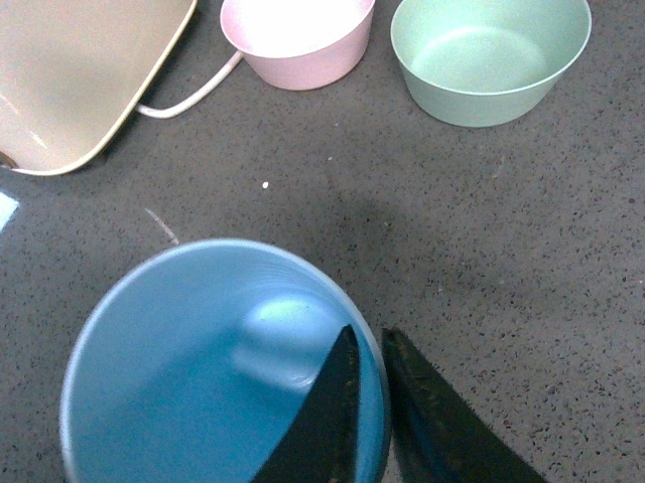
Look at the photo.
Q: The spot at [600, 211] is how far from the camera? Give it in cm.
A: 23.4 cm.
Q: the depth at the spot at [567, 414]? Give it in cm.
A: 19.8 cm.
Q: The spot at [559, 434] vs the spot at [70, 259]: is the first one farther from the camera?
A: Nope.
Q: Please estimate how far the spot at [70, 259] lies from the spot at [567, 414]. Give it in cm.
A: 33.0 cm.
